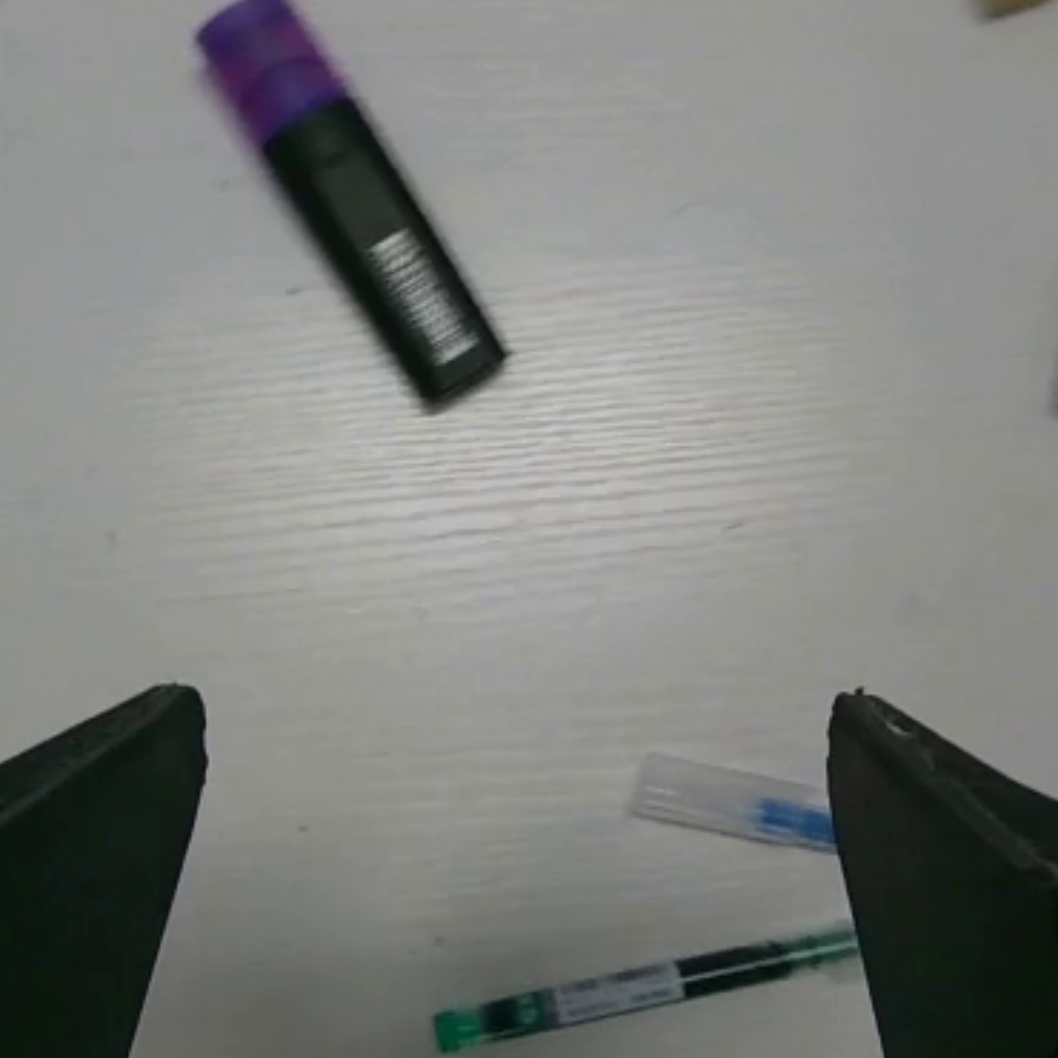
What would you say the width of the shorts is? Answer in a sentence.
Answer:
I'd need a view that shows the shorts, and this one doesn't.
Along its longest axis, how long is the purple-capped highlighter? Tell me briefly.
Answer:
0.106m end to end.
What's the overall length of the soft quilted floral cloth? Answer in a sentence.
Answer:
I'd need a view that shows the soft quilted floral cloth, and this one doesn't.
